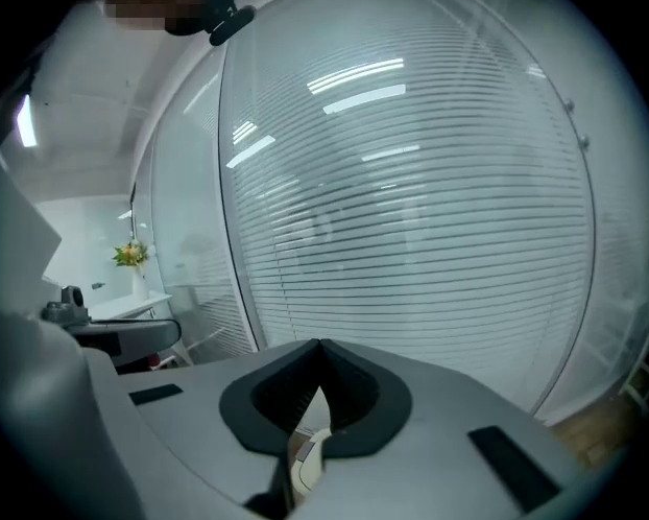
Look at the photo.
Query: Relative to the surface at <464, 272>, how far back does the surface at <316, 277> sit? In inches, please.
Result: About 5.0 inches.
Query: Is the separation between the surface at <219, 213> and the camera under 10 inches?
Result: No.
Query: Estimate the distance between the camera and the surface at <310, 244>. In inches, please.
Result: About 14.3 inches.
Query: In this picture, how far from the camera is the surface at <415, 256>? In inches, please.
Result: About 11.1 inches.
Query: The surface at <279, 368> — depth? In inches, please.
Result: About 2.6 inches.
